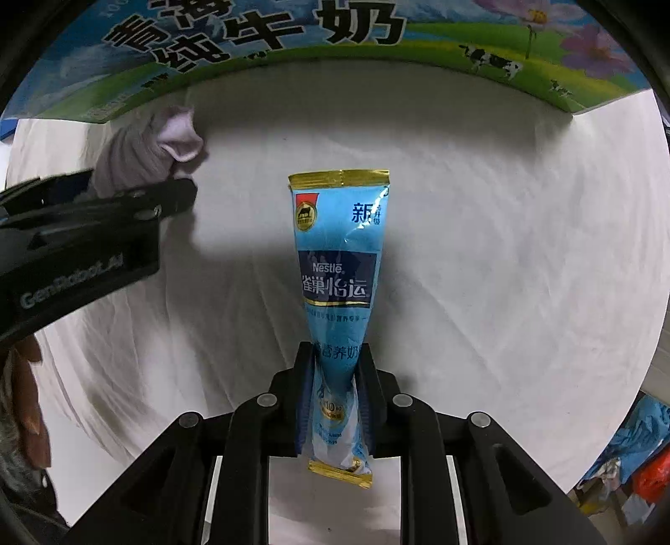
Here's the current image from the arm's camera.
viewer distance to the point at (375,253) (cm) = 8.3
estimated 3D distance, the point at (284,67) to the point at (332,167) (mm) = 84
